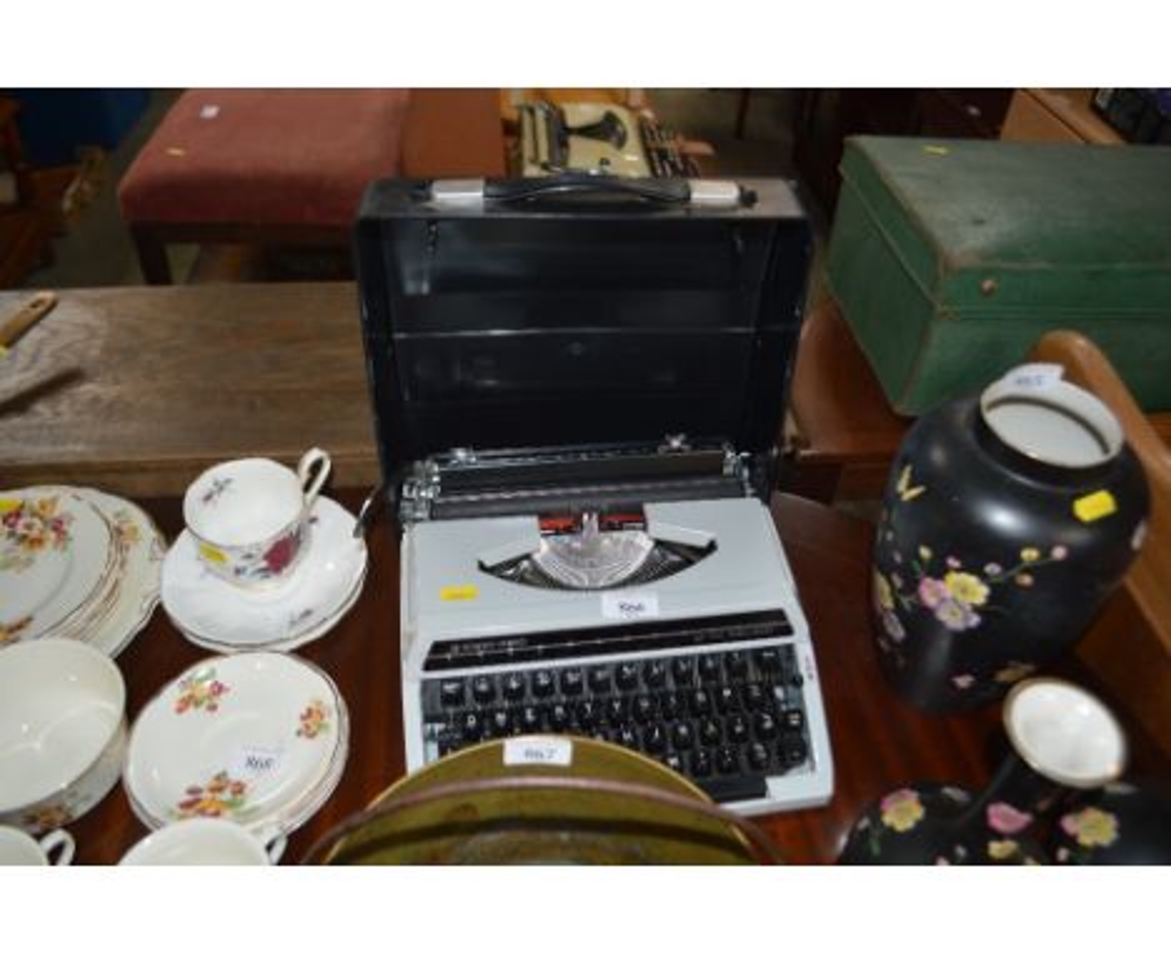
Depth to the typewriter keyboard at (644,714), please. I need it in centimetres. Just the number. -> 82.9
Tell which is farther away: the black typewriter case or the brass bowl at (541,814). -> black typewriter case
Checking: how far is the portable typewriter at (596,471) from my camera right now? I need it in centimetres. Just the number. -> 91.9
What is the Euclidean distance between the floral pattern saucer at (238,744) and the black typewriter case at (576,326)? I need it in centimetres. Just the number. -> 37.8
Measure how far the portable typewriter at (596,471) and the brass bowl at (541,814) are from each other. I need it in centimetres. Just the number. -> 27.9
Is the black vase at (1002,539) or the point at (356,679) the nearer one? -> black vase at (1002,539)
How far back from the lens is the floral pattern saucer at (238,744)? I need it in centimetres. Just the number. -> 82.1
